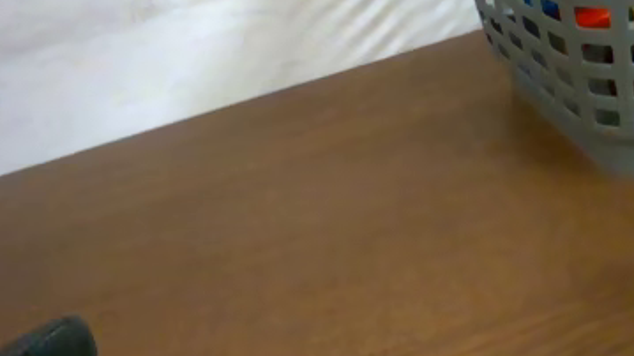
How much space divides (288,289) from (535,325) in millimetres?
157

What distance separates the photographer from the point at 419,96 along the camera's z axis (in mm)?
527

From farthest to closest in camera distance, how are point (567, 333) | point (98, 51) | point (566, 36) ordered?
point (98, 51) → point (566, 36) → point (567, 333)

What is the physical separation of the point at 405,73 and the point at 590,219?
28.8 cm

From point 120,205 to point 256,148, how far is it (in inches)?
4.97

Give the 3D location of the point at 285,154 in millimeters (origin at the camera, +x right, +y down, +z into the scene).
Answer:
(-26, -22, 523)

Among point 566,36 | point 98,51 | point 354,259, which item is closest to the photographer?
point 566,36

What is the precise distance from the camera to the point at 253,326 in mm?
362

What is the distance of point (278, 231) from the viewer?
0.432 meters

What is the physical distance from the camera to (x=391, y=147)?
0.472m

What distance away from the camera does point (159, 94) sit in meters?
0.639

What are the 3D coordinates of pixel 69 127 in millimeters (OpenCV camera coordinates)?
(-257, -55, 657)

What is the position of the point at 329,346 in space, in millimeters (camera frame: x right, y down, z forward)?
(8, 93, 328)

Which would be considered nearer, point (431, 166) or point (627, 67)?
point (627, 67)

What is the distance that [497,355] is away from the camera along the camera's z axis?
0.928 ft

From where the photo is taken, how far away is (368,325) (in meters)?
0.330

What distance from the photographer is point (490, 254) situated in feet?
1.108

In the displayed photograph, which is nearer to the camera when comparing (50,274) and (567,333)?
(567,333)

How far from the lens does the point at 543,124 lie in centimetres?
42.5

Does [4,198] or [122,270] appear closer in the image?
[122,270]

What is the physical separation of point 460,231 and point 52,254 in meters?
0.339

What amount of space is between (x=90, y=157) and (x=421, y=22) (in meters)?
0.379

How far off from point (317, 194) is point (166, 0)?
0.890 feet
